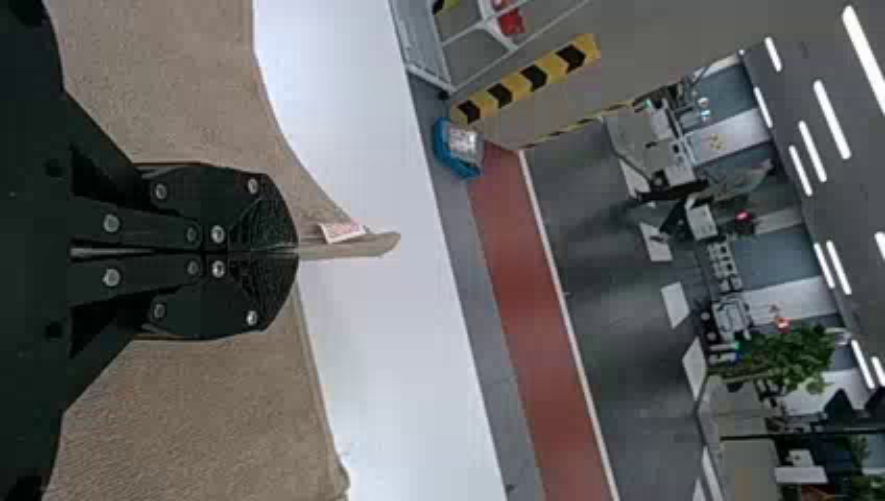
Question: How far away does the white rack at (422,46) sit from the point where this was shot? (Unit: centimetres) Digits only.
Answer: 223.8

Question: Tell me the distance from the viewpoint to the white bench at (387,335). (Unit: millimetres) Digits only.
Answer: 395

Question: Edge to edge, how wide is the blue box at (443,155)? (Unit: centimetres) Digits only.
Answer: 27.0

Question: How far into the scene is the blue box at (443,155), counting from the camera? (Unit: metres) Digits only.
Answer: 2.178

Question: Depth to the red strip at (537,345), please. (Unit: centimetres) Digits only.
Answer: 264.0

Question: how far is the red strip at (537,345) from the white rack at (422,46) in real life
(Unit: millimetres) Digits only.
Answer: 1739

